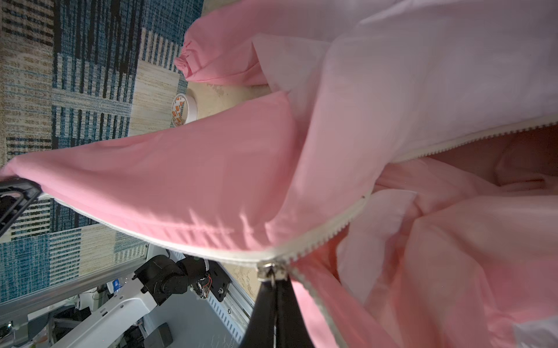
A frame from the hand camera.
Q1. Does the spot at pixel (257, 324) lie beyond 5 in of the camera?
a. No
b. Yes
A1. a

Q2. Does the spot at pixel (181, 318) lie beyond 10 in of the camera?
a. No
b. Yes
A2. b

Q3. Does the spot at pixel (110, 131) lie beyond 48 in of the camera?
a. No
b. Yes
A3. a

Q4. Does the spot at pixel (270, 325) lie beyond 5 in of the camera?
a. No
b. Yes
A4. a

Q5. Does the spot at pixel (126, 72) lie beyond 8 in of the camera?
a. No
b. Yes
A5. b

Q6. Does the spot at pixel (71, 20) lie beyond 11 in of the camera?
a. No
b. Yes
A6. b

